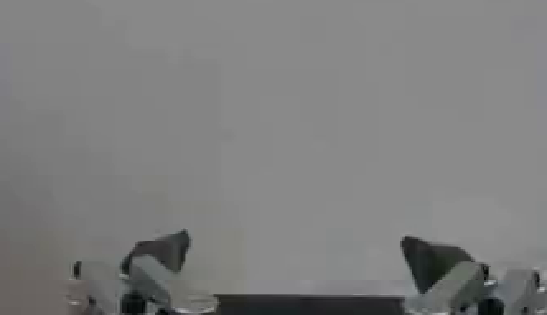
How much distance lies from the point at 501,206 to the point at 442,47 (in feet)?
0.636

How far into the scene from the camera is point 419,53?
565mm

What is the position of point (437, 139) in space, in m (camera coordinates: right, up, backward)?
(0.177, 0.020, -0.589)

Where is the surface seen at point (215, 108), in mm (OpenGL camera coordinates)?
(-59, 50, -547)

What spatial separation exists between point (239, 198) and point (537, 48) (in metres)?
0.363

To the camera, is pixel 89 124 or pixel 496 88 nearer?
pixel 89 124

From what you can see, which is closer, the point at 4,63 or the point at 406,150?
the point at 4,63

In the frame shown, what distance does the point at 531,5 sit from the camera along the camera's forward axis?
1.881 ft

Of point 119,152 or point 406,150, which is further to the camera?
point 406,150

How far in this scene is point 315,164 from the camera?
57.5cm

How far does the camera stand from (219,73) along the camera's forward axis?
54.0 cm

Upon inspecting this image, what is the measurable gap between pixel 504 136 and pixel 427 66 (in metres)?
0.121

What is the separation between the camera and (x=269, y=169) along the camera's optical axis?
570 millimetres

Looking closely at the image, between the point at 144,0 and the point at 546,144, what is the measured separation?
0.462 meters

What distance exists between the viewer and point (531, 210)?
623 millimetres

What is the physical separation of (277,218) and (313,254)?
5.8cm

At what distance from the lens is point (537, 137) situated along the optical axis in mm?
608

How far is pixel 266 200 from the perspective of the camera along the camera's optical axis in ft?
1.891

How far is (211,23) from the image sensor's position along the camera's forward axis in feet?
1.732

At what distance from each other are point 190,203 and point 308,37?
0.208m

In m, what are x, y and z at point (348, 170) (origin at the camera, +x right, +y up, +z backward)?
(0.079, -0.013, -0.582)
